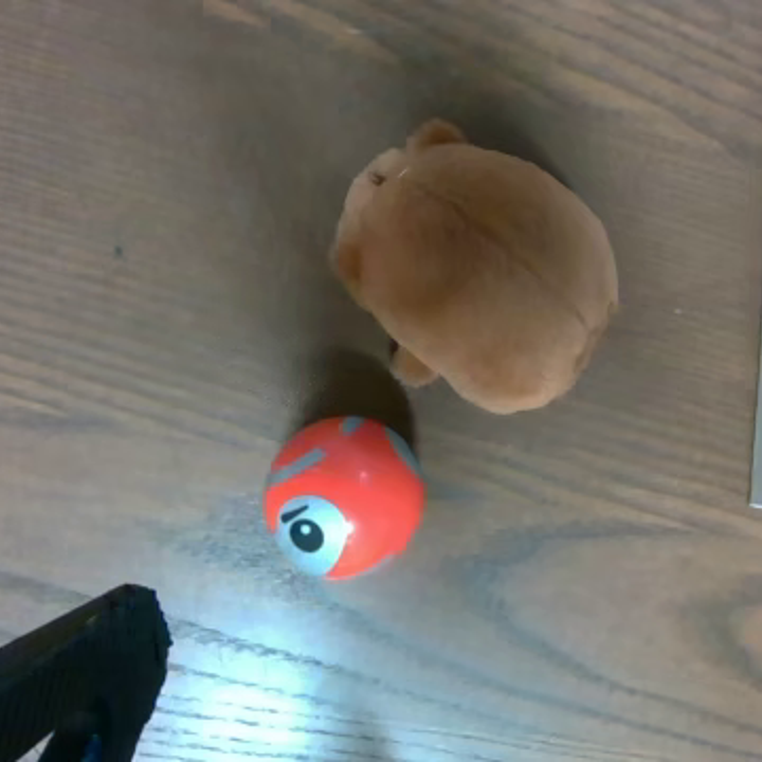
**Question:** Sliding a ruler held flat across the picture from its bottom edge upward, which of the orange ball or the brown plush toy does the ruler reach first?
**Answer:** the orange ball

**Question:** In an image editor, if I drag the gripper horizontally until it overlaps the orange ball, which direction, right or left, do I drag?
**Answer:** left

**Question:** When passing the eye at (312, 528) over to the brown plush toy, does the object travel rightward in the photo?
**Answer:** yes

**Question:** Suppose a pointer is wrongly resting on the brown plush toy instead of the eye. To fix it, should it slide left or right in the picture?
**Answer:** left

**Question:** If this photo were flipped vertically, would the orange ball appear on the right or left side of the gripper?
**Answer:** left

